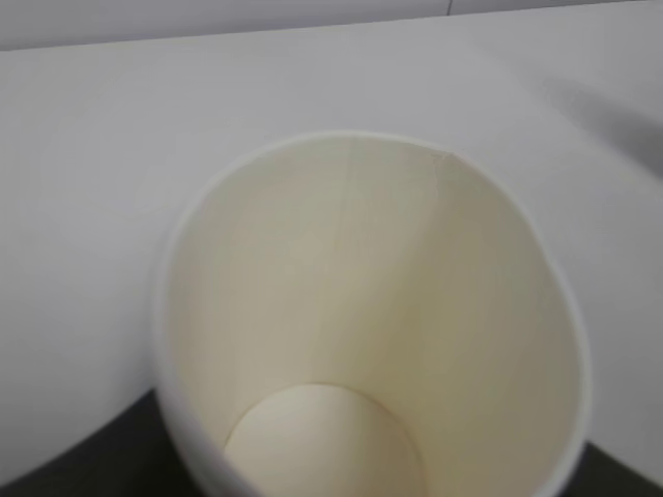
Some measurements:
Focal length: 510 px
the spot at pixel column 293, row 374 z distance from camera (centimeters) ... 15.9
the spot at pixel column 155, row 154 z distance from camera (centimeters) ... 25.2
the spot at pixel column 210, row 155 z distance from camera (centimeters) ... 25.7
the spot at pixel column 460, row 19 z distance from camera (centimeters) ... 48.4
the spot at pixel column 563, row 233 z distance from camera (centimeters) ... 24.3
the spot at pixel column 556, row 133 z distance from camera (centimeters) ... 32.3
